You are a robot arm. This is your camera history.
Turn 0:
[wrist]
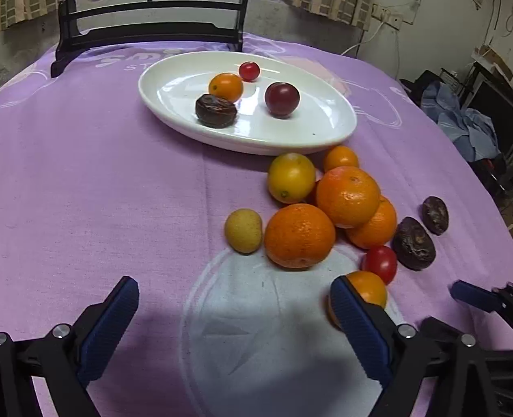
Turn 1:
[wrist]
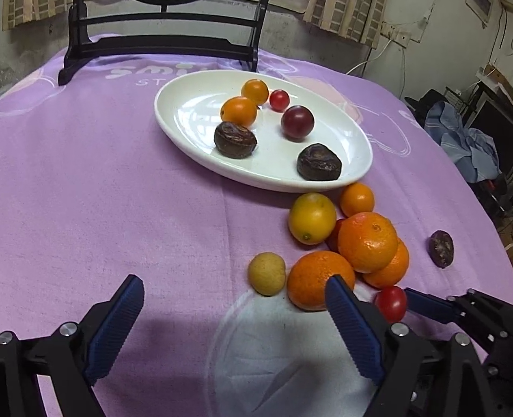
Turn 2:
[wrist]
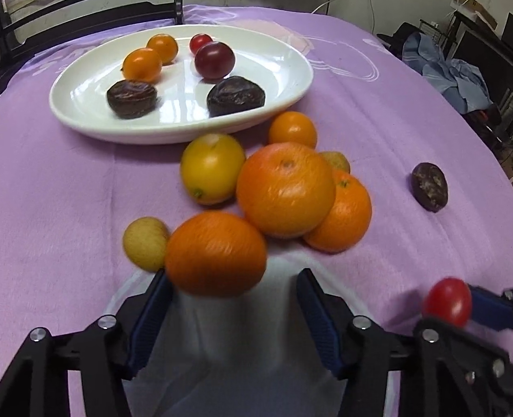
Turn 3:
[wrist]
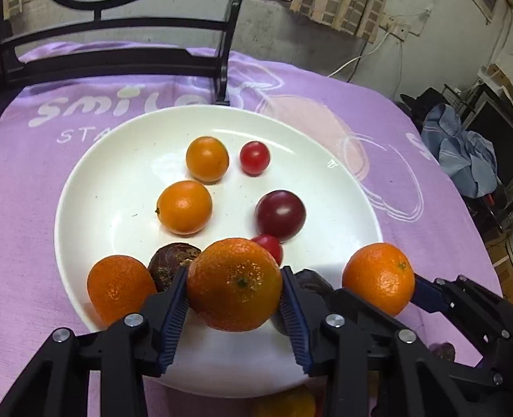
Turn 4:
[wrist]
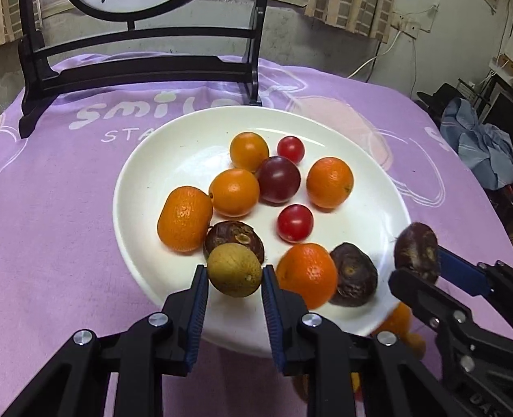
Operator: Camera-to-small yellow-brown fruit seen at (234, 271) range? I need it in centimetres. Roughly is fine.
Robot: 11 cm.
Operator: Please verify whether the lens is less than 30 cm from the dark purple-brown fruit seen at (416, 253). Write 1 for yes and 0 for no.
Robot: 1
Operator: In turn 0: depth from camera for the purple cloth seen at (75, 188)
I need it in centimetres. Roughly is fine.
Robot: 16 cm.
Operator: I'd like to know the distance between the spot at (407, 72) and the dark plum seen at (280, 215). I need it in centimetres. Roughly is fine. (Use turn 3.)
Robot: 129 cm.
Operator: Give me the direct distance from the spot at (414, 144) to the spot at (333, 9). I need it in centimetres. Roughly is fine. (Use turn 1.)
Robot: 62 cm.
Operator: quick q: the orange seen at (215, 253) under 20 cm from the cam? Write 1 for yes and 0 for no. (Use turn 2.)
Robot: 1
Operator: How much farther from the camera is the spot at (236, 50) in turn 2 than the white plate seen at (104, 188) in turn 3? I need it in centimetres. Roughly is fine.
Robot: 9 cm.
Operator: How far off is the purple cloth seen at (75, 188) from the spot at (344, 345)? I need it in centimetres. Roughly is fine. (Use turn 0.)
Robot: 23 cm.
